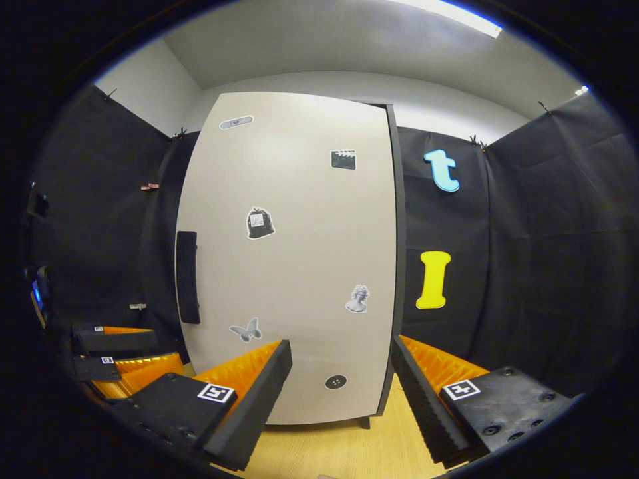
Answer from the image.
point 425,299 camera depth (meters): 0.845
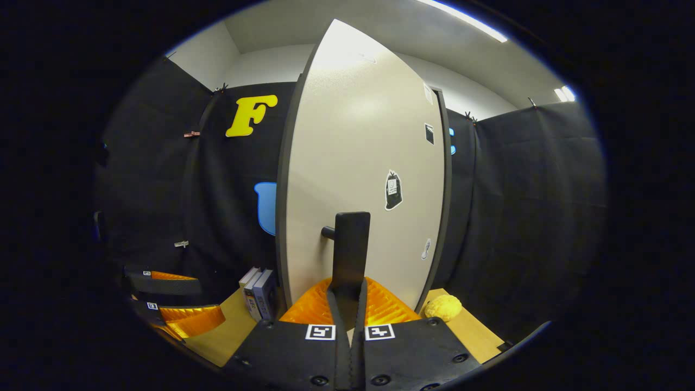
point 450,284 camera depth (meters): 1.011
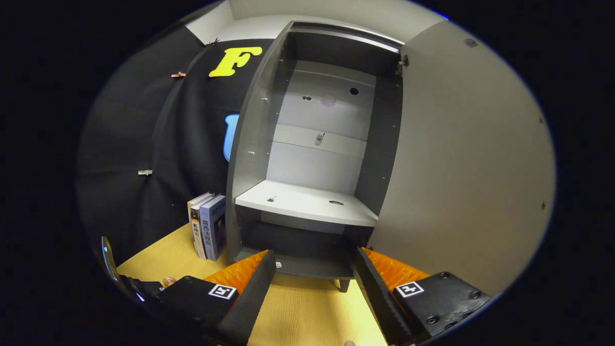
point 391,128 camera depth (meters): 0.394
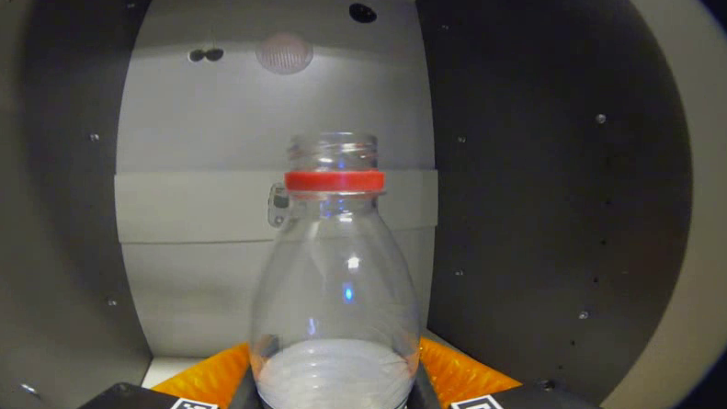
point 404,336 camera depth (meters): 0.088
